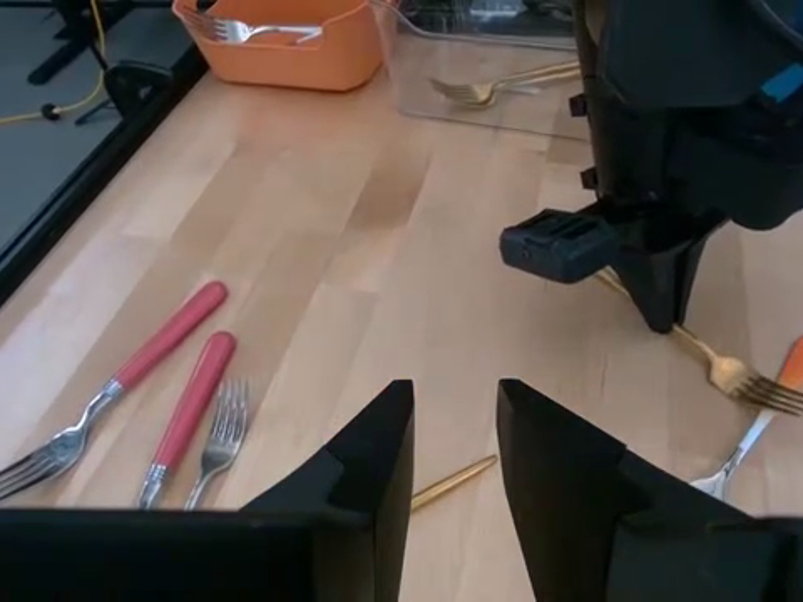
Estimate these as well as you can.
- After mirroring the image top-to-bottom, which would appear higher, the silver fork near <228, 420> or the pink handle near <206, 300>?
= the silver fork
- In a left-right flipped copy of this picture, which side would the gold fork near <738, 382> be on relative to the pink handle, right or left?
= left
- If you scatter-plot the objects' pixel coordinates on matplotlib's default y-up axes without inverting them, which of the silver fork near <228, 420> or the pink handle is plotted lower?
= the pink handle
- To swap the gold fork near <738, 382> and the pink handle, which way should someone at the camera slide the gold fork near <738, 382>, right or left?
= left
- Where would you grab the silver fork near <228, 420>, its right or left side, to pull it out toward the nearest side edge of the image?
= left
